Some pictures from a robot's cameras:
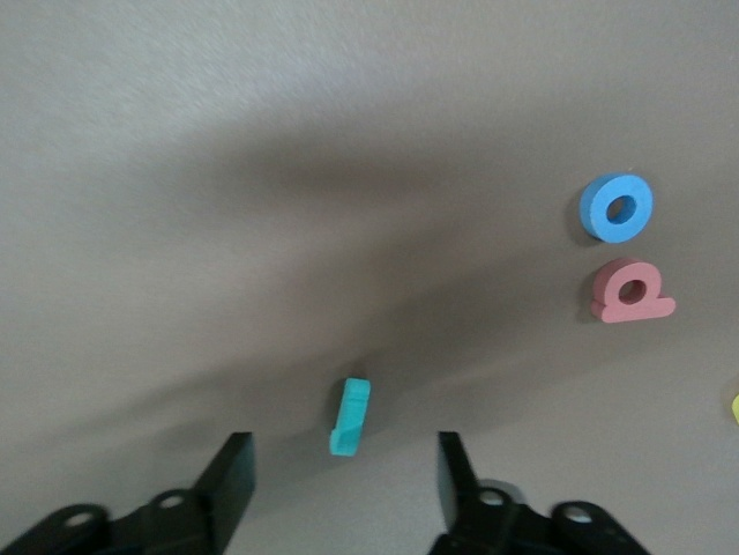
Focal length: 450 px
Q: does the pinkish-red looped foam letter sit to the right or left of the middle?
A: right
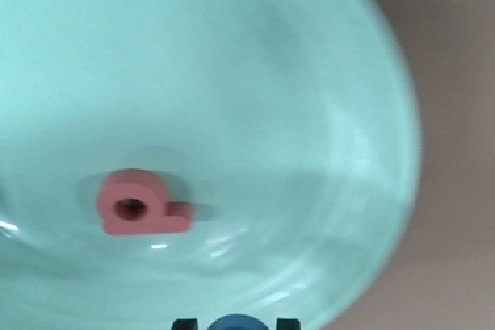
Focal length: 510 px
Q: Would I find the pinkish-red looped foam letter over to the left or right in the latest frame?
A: left
